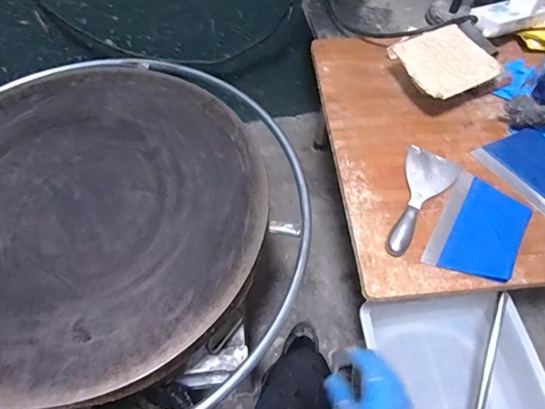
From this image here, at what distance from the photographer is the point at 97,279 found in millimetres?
586

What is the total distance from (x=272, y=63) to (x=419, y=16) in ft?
1.471

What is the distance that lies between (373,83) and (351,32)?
16.0cm

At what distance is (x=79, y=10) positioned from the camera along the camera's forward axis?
3.298 feet

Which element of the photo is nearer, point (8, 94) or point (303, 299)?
point (8, 94)

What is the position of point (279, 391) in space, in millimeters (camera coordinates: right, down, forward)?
(12, 283, 622)

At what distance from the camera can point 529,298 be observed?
117.7 cm

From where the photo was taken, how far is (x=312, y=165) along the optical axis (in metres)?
1.421

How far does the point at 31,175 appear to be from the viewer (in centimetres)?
67.4

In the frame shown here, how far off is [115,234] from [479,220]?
563mm

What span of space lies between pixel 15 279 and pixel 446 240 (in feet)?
2.085

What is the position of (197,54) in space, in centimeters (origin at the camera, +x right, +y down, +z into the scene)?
(-20.6, -41.3, 115.9)

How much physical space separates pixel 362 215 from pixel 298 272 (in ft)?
0.454

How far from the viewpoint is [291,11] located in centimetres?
110.9

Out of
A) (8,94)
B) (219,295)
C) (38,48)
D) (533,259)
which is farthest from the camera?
(38,48)

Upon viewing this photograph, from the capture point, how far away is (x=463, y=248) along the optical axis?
62.9 cm

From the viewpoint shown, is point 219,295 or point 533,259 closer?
point 219,295

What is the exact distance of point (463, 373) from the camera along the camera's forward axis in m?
0.742

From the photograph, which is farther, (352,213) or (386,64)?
(386,64)

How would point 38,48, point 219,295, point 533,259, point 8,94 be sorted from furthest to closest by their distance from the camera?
1. point 38,48
2. point 8,94
3. point 533,259
4. point 219,295

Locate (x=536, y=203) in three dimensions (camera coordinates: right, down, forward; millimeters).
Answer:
(437, 0, 676)

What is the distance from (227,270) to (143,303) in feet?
0.396

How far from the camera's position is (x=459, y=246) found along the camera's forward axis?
24.85 inches
